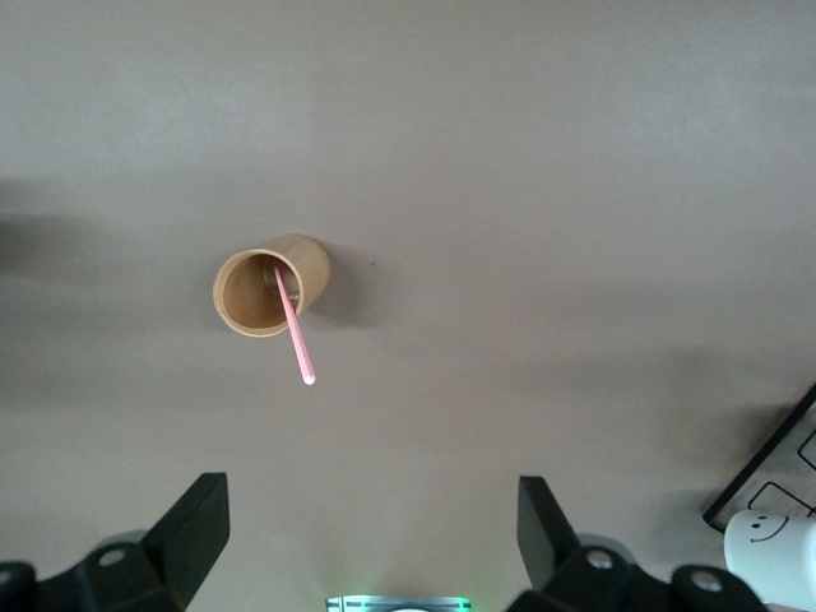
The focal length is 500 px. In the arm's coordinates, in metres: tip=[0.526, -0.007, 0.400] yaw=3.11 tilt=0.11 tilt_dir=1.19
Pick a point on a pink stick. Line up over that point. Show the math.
Pink stick: pixel (304, 362)
Where the gripper would land: (411, 282)
Gap right in the image ≈ -0.086 m
Gap up in the image ≈ -0.039 m
Image right, in the arm's axes = (cos(yaw), sin(yaw)) = (cos(3.11), sin(3.11)) = (-1.000, 0.032)
Image up, in the arm's axes = (-sin(yaw), cos(yaw)) = (-0.032, -1.000)
Move = gap right · image right + gap up · image up = -0.086 · (-1.000, 0.032) + (-0.039) · (-0.032, -1.000) = (0.087, 0.036) m
New position = tip + move = (0.526, -0.007) + (0.087, 0.036) = (0.613, 0.029) m
Length of the move = √(0.087² + 0.036²) = 0.094 m
Lined up before the move (within 0.02 m)? 0.094 ≥ 0.02, so no
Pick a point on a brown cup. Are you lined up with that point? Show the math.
Brown cup: pixel (245, 287)
Where the gripper would land: (411, 282)
Gap right in the image ≈ -0.163 m
Gap up in the image ≈ 0.009 m
Image right, in the arm's axes = (cos(yaw), sin(yaw)) = (cos(3.11), sin(3.11)) = (-1.000, 0.032)
Image up, in the arm's axes = (-sin(yaw), cos(yaw)) = (-0.032, -1.000)
Move = gap right · image right + gap up · image up = -0.163 · (-1.000, 0.032) + 0.009 · (-0.032, -1.000) = (0.163, -0.014) m
New position = tip + move = (0.526, -0.007) + (0.163, -0.014) = (0.689, -0.021) m
Length of the move = √(0.163² + (-0.014)²) = 0.164 m
Lined up (within 0.02 m)? 0.164 ≥ 0.02, so no
